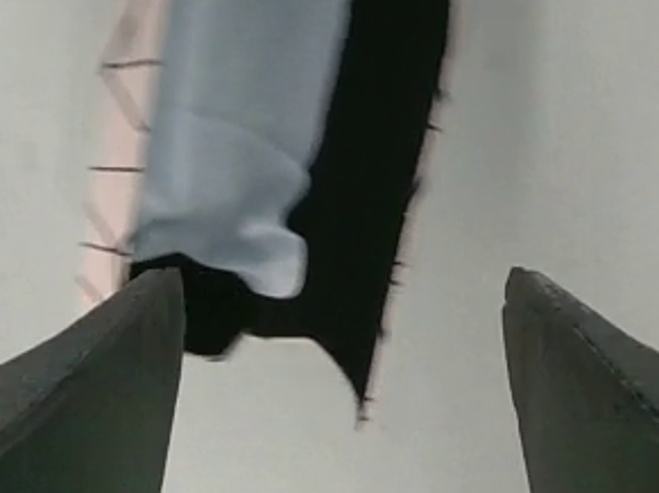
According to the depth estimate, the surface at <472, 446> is 0.282 meters from the camera.
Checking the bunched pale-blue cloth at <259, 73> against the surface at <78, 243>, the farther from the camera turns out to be the surface at <78, 243>.
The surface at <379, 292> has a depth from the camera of 0.272 meters.
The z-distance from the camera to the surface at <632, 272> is 0.249 meters.
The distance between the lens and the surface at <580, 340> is 0.109 meters.
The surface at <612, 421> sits 0.090 meters from the camera.
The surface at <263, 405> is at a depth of 0.299 meters.
